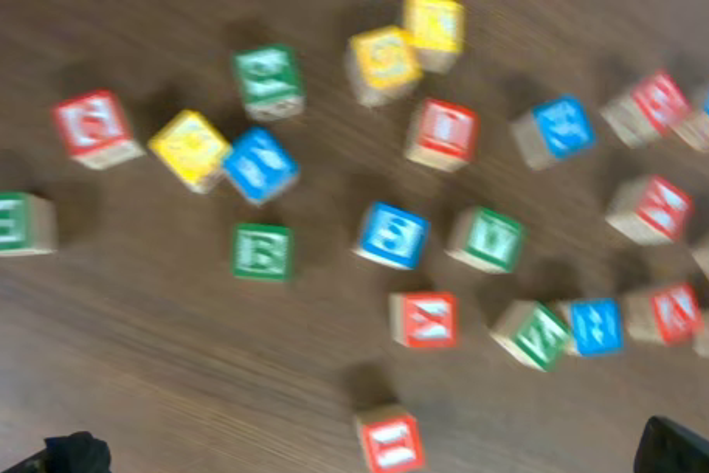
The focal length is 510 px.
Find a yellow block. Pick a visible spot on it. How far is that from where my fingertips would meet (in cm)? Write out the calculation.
Where the fingertips would meet: pixel (352, 458), depth ≈ 9.5 cm
Yellow block: pixel (385, 55), depth ≈ 29.2 cm
Forward = object depth - fingertip depth = 29.2 - 9.5 = 19.7 cm
Right of the fingertips ≈ 1.7 cm
Down from the fingertips ≈ -16.5 cm
Distance = sqrt(forward^2 + right^2 + down^2) = sqrt(19.7^2 + 1.7^2 + (-16.5)^2) = 25.8 cm
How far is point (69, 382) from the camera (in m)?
0.293
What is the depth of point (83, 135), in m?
0.267
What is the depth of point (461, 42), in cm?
33.2
